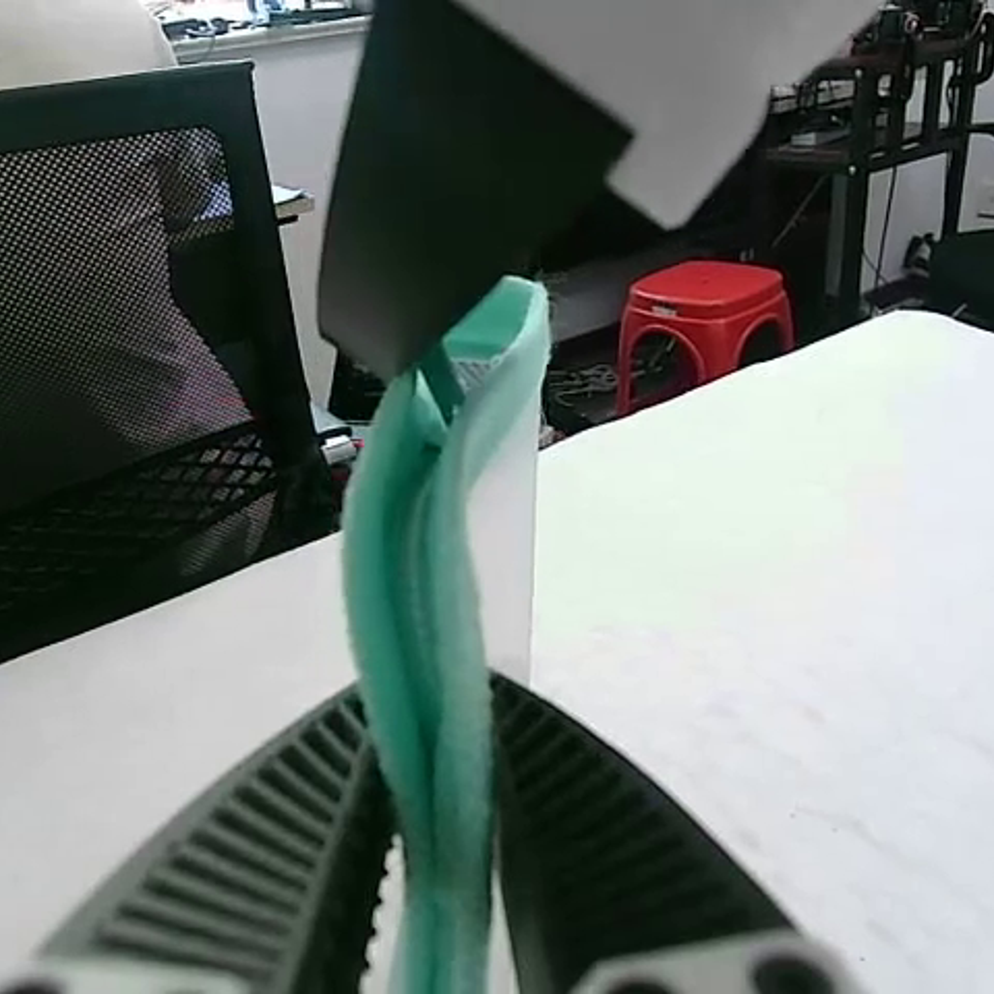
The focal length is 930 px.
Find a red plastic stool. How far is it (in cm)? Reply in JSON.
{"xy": [709, 305], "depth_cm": 187.2}
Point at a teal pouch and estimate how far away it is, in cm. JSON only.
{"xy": [408, 578], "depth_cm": 12.3}
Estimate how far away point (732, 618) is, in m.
0.419
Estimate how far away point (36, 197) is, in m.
0.653
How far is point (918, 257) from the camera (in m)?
2.336
